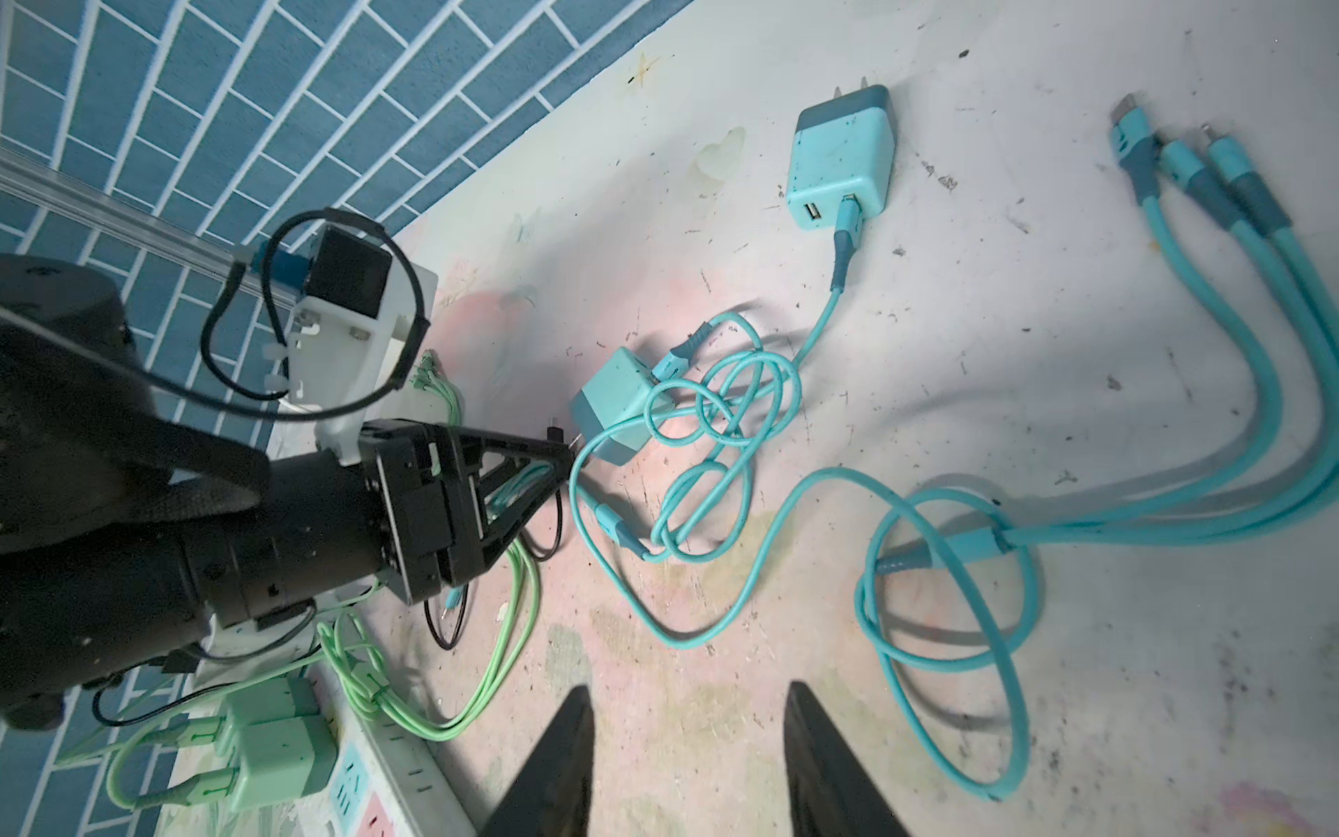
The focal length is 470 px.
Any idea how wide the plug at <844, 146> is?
Approximately 44 millimetres.
